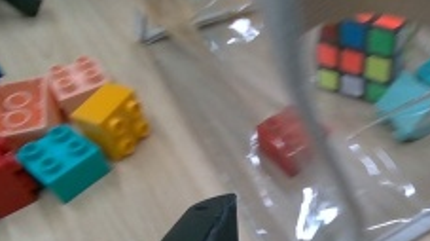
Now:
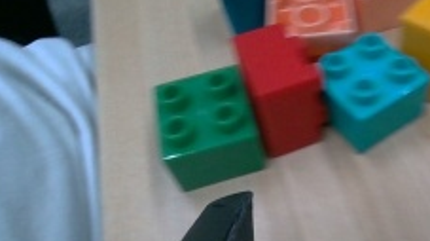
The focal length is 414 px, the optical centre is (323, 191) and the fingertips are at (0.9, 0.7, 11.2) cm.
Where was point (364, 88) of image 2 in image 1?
[48, 163]
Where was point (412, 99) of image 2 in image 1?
[89, 164]
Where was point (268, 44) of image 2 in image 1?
out of view
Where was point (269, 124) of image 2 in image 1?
out of view
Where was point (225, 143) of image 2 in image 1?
out of view
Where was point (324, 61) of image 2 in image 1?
[23, 149]
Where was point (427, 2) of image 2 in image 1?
[87, 104]
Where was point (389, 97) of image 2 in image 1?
[69, 166]
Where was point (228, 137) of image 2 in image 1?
out of view
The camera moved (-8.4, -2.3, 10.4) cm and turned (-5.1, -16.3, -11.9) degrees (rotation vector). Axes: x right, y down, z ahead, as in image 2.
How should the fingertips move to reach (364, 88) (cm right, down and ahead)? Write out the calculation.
In image 1: (48, 163)
Lens distortion: small
Corrected for the turn = (48, 163) rotated by (5.1, 16.3, 11.9) degrees = (204, 93)
Shift in x = 204 - 364 = -160 px
Pixels from centre = 204 - 323 = -119 px
Depth = (focal length * move right - pixels from centre * move ahead) / shift = (414 * (-8.4) - (-119) * 10.4) / (-160) = (-3477.6 - (-1237.6)) / (-160) = -2240 / (-160) = 14.0 cm
Right of the camera = (x - centre x) * depth / focal length = (364 - 323) * 14.0 / 414 = 1.4 cm
Down from the camera = (y - centre y) * depth / focal length = (88 - 191) * 14.0 / 414 = -3.5 cm
From the fingertips = (right, down, depth) - fingertips = (1.4, -3.5, 14.0) - (0.9, 0.7, 11.2) = (0.5, -4.2, 2.8) cm
Between the fingers? no
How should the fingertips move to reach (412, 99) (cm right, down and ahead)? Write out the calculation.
In image 1: (89, 164)
Lens distortion: small
Corrected for the turn = (89, 164) rotated by (5.1, 16.3, 11.9) degrees = (236, 99)
Shift in x = 236 - 412 = -176 px
Pixels from centre = 236 - 323 = -87 px
Depth = (focal length * move right - pixels from centre * move ahead) / shift = (414 * (-8.4) - (-87) * 10.4) / (-176) = (-3477.6 - (-904.8)) / (-176) = -2572.8 / (-176) = 14.6 cm
Right of the camera = (x - centre x) * depth / focal length = (412 - 323) * 14.6 / 414 = 3.1 cm
Down from the camera = (y - centre y) * depth / focal length = (99 - 191) * 14.6 / 414 = -3.2 cm
From the fingertips = (right, down, depth) - fingertips = (3.1, -3.2, 14.6) - (0.9, 0.7, 11.2) = (2.2, -3.9, 3.4) cm
Between the fingers? no
